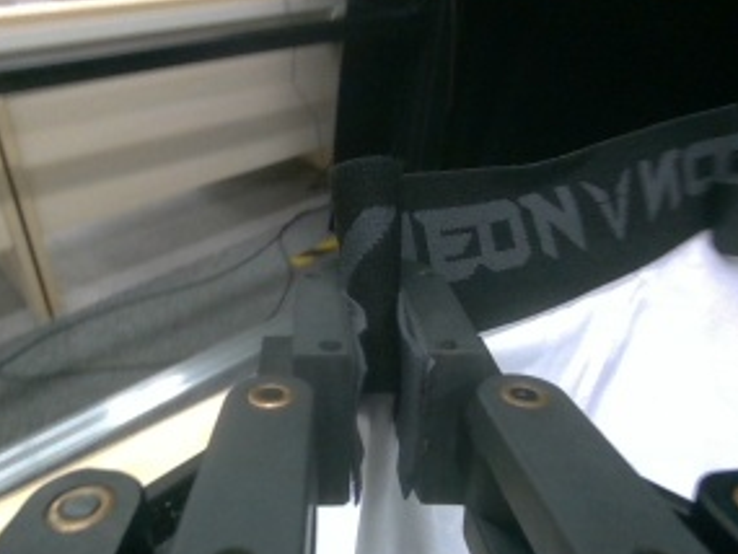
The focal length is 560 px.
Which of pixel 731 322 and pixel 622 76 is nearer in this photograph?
pixel 731 322

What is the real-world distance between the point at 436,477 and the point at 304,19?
1.146m

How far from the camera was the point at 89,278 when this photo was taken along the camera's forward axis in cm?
151.3

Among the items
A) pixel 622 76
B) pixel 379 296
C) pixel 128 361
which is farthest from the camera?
pixel 128 361

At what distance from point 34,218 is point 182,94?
465mm

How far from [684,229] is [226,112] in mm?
1457

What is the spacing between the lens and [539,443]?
0.064m

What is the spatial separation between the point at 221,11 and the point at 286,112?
405mm

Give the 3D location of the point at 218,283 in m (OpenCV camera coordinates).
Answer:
(-0.431, 0.018, 1.570)

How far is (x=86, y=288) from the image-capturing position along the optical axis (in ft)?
4.849

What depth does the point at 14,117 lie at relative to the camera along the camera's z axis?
1092mm

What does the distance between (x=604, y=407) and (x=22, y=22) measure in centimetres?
119.8

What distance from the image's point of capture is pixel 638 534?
0.171ft

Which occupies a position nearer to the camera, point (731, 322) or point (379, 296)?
point (379, 296)

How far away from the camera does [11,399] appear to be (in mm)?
1154

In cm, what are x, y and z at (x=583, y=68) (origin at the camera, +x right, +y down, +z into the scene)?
(40.7, -39.9, 111.2)

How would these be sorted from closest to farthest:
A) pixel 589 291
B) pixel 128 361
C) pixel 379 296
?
pixel 379 296
pixel 589 291
pixel 128 361

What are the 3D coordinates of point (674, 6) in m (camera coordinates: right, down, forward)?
(0.489, -0.438, 0.951)

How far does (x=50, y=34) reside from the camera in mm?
1015

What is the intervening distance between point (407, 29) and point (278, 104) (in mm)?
491

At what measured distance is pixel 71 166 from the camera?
1.231 meters

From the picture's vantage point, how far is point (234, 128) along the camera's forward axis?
60.04 inches

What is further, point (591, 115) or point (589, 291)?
point (591, 115)
